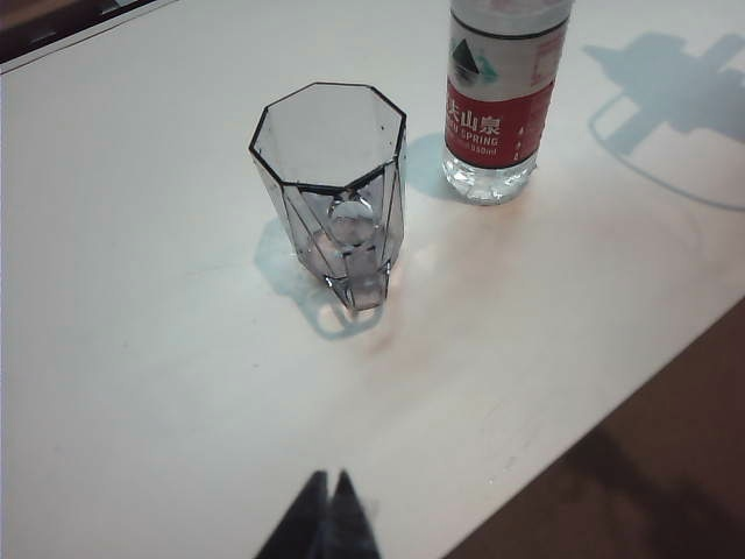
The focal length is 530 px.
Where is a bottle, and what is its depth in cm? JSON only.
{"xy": [505, 41], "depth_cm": 26.5}
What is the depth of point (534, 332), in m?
0.311
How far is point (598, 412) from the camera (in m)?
0.283
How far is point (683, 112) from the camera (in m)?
0.403
